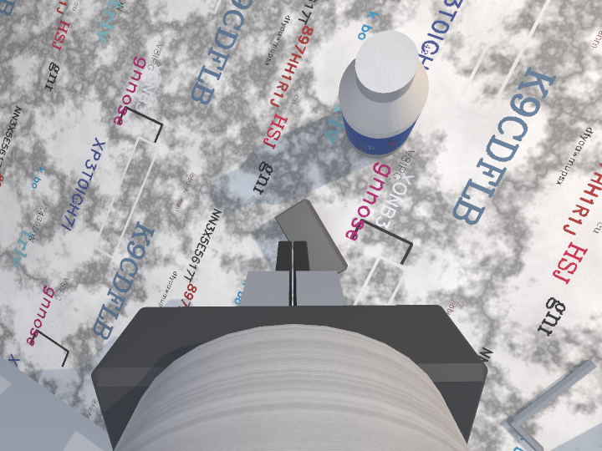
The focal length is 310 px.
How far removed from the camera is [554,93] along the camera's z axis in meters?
0.234

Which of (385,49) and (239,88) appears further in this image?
(239,88)

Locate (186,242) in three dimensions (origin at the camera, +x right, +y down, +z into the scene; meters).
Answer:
(-0.108, 0.016, 0.296)

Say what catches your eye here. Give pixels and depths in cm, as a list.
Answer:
- bottle (383,94): 15.5 cm
- hex key (545,401): 23.3 cm
- block (313,232): 24.5 cm

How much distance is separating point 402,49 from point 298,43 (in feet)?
0.491

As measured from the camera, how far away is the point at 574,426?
234mm

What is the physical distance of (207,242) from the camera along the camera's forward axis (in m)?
0.291

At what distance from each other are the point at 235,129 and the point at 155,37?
0.400ft

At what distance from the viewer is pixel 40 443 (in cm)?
50.3

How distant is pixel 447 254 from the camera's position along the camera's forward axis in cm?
25.0

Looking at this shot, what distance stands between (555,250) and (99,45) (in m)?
0.445

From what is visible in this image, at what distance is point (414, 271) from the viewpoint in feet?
0.838

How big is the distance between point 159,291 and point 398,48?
281 millimetres

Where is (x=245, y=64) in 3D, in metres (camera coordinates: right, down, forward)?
(-0.050, -0.144, 0.281)

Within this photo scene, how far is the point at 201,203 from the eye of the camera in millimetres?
292

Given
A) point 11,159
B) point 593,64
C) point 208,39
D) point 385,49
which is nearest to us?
point 385,49

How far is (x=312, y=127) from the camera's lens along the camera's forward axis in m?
0.270

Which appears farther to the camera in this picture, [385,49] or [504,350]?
[504,350]
